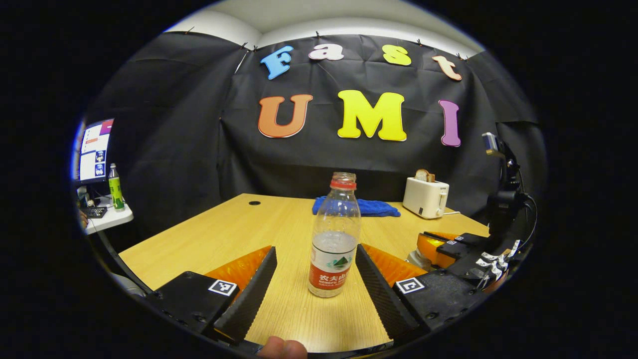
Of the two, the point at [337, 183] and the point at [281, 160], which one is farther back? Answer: The point at [281, 160].
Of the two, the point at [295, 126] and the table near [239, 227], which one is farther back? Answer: The point at [295, 126].
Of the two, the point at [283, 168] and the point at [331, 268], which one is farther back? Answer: The point at [283, 168].
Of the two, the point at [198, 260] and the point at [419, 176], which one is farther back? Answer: The point at [419, 176].
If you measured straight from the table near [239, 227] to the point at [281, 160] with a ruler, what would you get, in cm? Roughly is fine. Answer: 44 cm.
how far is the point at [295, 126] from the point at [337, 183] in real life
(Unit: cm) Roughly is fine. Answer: 67 cm.
